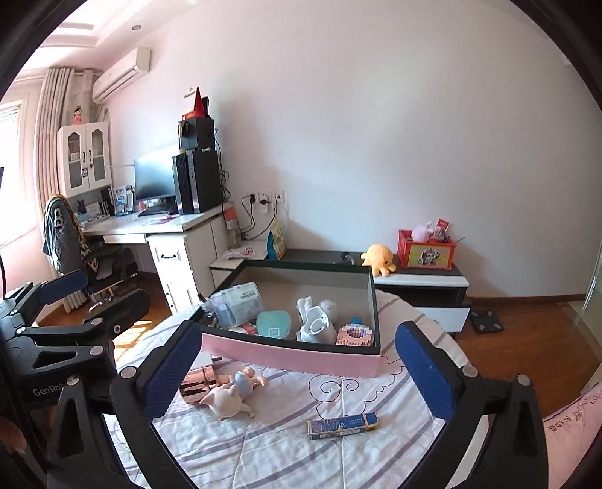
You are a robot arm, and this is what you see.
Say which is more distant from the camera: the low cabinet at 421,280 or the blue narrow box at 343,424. The low cabinet.
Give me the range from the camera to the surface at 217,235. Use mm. Roughly 1376 mm.
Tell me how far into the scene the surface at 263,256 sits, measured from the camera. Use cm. Roughly 137.6 cm.
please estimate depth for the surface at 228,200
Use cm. Roughly 152.6 cm.
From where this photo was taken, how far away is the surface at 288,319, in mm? Roughly 350 mm.
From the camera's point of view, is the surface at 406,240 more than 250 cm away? No.
